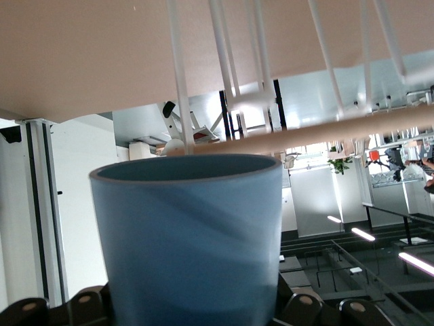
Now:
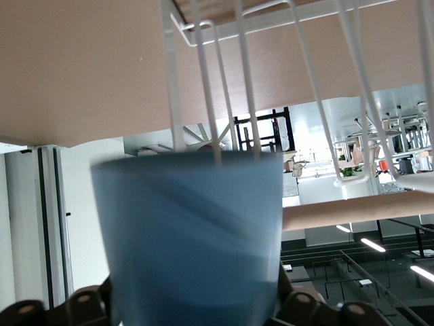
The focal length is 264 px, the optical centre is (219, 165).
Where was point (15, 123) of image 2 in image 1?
[1, 89]
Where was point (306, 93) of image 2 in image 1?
[301, 61]
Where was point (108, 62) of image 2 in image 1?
[100, 9]
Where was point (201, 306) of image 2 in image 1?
moved
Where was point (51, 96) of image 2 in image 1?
[40, 54]
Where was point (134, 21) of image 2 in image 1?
out of view
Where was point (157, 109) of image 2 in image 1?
[151, 76]
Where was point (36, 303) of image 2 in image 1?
on the gripper
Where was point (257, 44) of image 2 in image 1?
out of view
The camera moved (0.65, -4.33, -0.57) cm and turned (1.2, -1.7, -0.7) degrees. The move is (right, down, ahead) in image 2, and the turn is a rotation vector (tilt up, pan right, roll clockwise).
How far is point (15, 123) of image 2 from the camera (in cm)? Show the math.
Same point in image 1: (1, 89)
Lens distortion: small
Corrected for the turn = (1, 89) rotated by (-1.2, 1.7, 0.7) degrees = (16, 94)
Shift in y = 94 - 123 = -29 px
Pixels from centre = 94 - 165 = -71 px
Depth = (focal length * move down - pixels from centre * move ahead) / shift = (264 * (-4.33) - (-71) * (-0.57)) / (-29) = (-1143.12 - 40.47) / (-29) = -1183.59 / (-29) = 40.8 cm
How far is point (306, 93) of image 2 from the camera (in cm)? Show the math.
Same point in image 1: (301, 61)
Lens distortion: small
Corrected for the turn = (301, 61) rotated by (-1.2, 1.7, 0.7) degrees = (310, 67)
Shift in y = 67 - 93 = -26 px
Pixels from centre = 67 - 165 = -98 px
Depth = (focal length * move down - pixels from centre * move ahead) / shift = (264 * (-4.33) - (-98) * (-0.57)) / (-26) = (-1143.12 - 55.86) / (-26) = -1198.98 / (-26) = 46.1 cm
